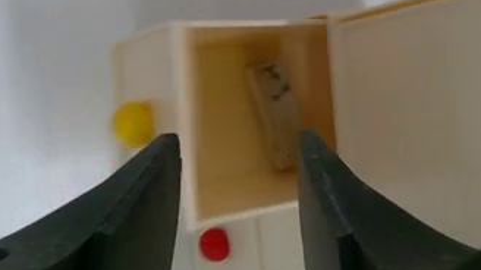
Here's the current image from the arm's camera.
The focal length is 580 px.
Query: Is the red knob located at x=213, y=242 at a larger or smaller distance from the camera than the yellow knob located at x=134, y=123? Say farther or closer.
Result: farther
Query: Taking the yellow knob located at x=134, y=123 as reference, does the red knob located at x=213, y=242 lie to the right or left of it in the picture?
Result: right
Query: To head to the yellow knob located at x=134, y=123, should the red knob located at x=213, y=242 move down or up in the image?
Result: up
